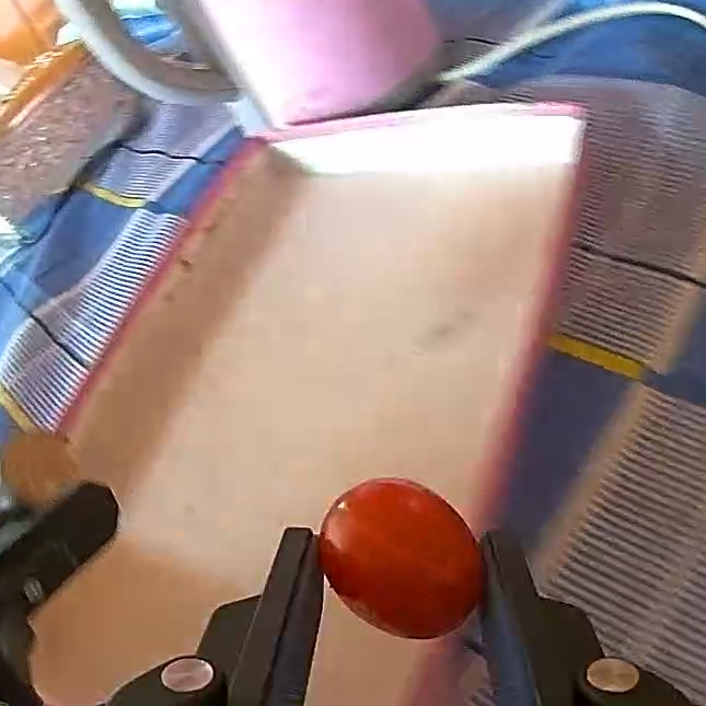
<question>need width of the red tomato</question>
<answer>Roughly 3.0 centimetres.</answer>
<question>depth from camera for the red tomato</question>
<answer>Depth: 10.6 centimetres.</answer>
